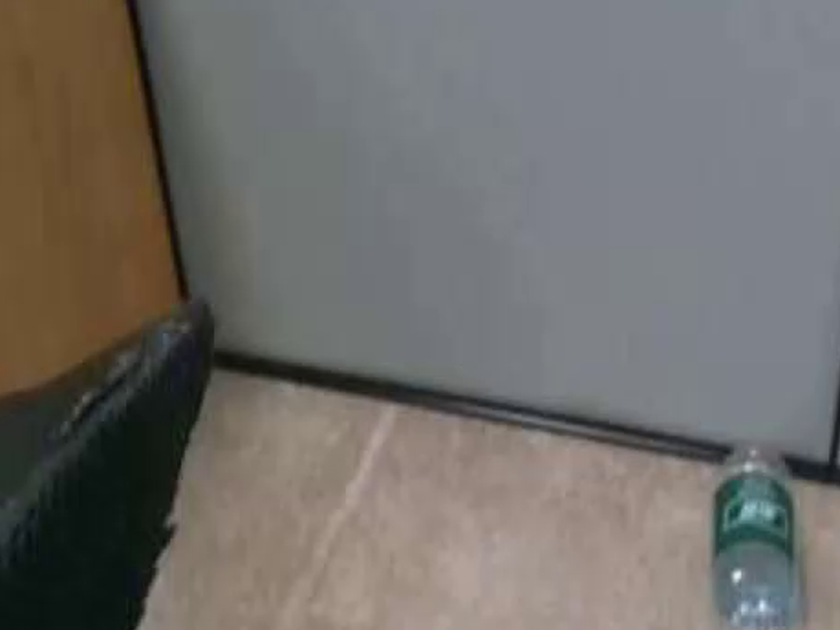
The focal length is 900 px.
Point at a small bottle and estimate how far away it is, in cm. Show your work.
Pixel: (756, 577)
Endpoints: (716, 606), (799, 601)
Span in the image = sqrt((799 - 716)^2 + (606 - 601)^2) = 83 px
Actual span ≈ 5.0 cm
Depth = focal length * actual span / span in the image = 900 * 5.0 / 83 = 54.2 cm
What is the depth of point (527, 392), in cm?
74.4
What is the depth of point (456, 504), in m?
0.69
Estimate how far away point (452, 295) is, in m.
0.72
